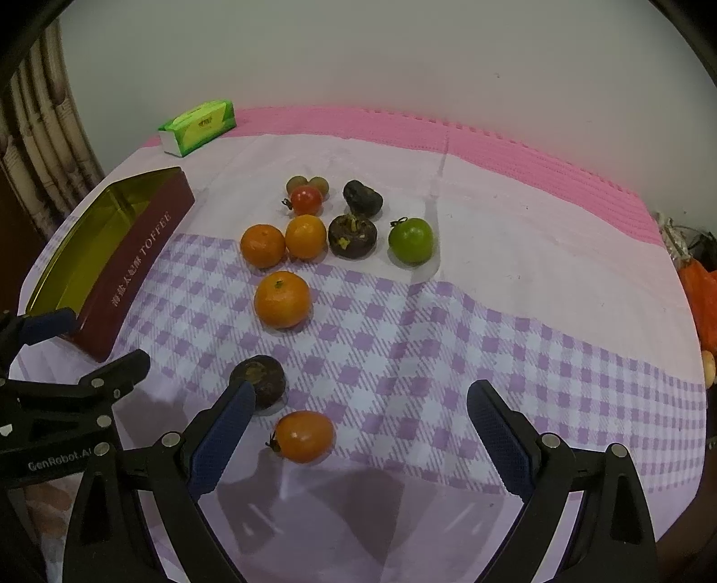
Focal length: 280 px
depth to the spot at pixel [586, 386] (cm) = 16.2
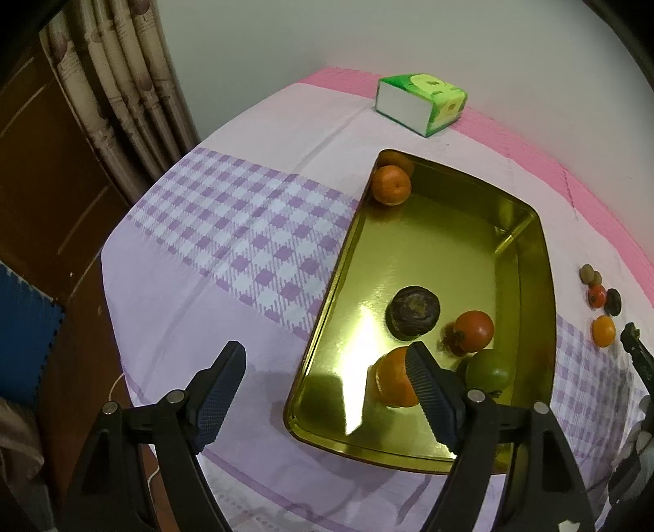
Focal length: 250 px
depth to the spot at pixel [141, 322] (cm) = 18.0
